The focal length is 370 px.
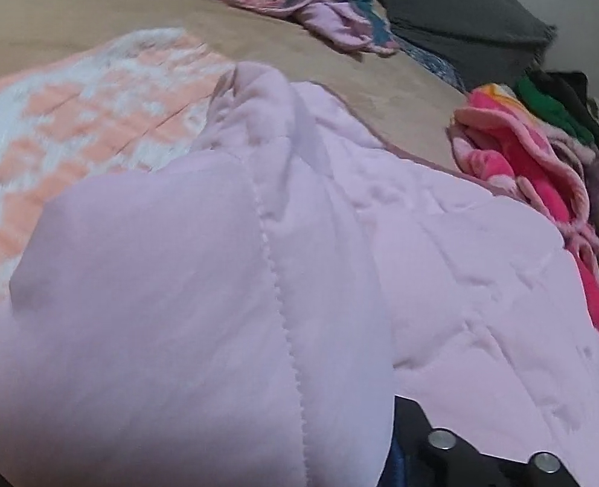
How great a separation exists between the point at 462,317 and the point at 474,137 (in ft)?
2.184

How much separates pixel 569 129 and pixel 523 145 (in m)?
1.066

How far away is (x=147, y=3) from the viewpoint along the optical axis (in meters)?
0.511

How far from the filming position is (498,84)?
60.42 inches

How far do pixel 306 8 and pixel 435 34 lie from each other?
3.325ft

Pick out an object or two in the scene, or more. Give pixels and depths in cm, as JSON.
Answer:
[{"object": "pale pink quilted jacket", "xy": [488, 269], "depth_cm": 17.5}]

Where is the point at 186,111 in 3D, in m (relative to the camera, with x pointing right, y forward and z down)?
(-0.100, 0.311, -0.121)

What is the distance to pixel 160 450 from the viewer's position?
4.7cm

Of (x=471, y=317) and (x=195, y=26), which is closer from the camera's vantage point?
(x=471, y=317)

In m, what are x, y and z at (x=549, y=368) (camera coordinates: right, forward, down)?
(0.124, 0.144, 0.057)

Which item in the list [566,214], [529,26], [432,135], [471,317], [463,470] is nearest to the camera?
[463,470]

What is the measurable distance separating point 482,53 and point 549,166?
50.88 inches

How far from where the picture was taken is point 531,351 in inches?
5.82

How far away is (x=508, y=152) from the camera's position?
1.967 feet

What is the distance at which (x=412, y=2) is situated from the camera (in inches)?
54.44

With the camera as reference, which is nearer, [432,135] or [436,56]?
[432,135]

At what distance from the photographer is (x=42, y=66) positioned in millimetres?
268

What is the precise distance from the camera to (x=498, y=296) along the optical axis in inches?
6.49
